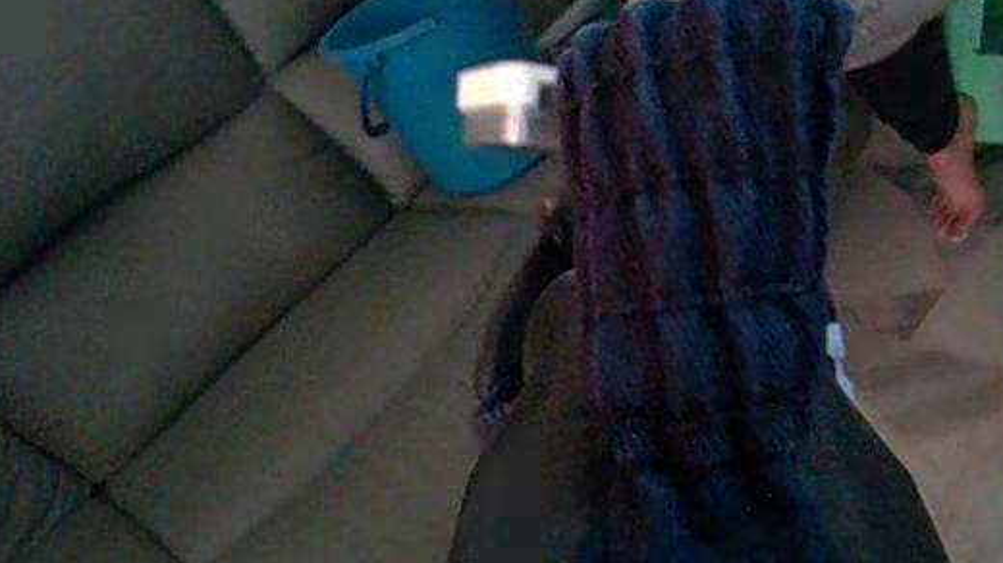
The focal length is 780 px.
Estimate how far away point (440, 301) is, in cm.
86.6
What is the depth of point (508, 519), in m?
0.067
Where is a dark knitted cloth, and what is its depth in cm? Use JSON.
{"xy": [699, 101], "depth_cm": 6.4}
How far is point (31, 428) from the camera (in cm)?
84.5
